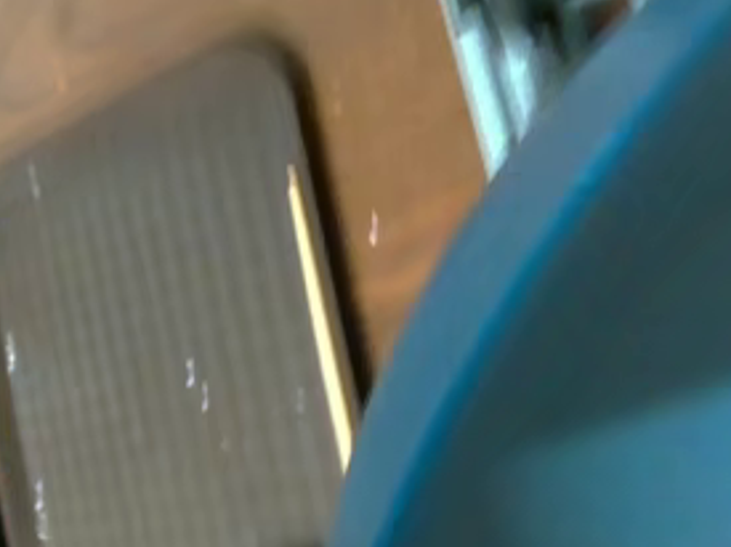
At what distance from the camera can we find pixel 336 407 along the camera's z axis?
0.433 meters

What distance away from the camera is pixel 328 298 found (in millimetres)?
434

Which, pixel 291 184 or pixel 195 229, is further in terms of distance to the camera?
pixel 195 229

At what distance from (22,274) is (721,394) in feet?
1.734

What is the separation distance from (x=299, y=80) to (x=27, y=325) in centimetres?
26.3

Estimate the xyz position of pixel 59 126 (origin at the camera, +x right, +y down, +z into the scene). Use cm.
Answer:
(-19.7, -9.4, 55.1)

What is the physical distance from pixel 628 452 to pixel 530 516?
0.017 metres

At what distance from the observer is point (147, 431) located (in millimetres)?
507

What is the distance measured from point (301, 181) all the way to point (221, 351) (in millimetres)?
106

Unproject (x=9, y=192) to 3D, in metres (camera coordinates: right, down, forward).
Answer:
(-0.242, -0.055, 0.576)

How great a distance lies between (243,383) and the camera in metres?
0.466

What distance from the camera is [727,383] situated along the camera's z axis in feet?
0.405

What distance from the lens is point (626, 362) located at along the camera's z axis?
117mm

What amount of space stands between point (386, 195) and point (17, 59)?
0.306 meters

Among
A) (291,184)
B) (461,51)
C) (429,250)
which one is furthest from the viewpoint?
(291,184)

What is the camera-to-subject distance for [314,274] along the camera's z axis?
0.439m

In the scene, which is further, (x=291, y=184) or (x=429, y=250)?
(x=291, y=184)

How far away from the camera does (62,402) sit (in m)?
0.550

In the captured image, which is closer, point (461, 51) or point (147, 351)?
point (461, 51)

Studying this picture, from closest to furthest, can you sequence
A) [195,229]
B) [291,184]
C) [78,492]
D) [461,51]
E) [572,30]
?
1. [461,51]
2. [572,30]
3. [291,184]
4. [195,229]
5. [78,492]

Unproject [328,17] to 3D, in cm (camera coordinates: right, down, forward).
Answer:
(-1.9, -12.6, 43.9)

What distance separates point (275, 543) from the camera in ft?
1.492

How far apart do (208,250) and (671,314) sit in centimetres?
38.4
